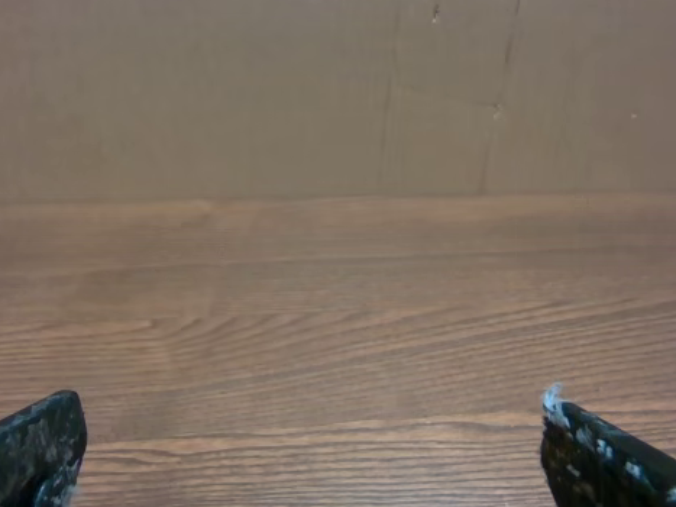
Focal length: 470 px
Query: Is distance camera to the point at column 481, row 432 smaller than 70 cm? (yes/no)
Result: Yes
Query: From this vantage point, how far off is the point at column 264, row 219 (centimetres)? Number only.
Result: 56.3
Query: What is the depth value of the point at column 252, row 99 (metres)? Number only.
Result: 0.562
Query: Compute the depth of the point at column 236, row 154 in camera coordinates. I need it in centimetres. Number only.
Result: 59.2
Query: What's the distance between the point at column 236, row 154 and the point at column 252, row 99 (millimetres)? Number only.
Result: 72
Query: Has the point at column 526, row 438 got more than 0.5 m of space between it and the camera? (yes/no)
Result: No
